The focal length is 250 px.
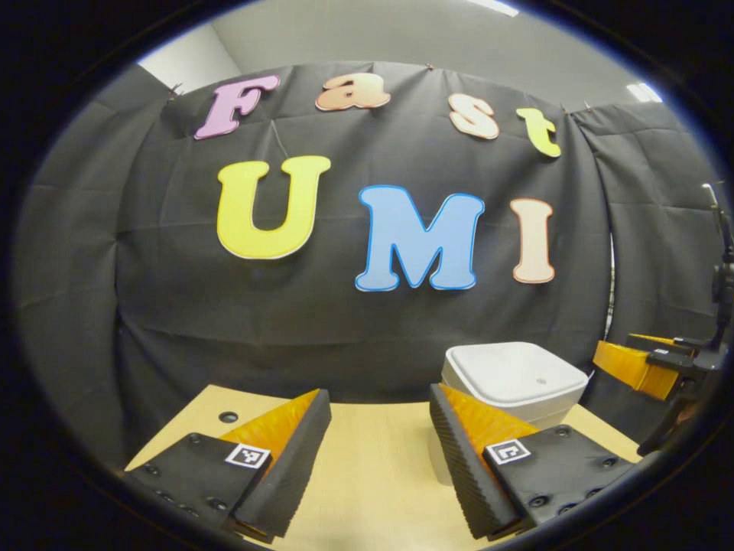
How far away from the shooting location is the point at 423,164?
0.712 meters

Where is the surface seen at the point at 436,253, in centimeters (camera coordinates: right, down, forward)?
(20.9, -7.5, 70.9)

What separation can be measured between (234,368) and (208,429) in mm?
267

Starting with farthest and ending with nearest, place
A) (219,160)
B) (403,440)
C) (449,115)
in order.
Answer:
(449,115) → (219,160) → (403,440)

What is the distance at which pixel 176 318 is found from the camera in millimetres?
618

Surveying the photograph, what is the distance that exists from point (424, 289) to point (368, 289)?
171mm

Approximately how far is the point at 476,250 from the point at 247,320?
2.472ft

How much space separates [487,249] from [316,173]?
0.609 metres

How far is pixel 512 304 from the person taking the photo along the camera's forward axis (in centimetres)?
74.7

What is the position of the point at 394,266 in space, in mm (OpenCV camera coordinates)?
(78, -29, 698)

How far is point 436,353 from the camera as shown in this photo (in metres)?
0.723

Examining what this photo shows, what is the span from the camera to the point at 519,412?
228mm

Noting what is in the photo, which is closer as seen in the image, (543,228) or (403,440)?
(403,440)

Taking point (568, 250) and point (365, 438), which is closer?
point (365, 438)

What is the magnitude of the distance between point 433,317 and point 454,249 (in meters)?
0.248

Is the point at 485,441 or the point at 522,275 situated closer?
the point at 485,441

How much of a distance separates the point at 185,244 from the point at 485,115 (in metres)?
1.235

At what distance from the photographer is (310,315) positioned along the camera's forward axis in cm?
67.7

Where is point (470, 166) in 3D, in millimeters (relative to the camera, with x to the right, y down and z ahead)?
(362, -440, 730)

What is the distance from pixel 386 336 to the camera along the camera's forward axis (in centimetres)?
70.3

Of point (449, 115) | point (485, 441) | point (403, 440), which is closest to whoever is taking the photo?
point (485, 441)

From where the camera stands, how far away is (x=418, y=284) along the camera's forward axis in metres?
0.705

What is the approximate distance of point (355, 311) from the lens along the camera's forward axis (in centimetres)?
69.2
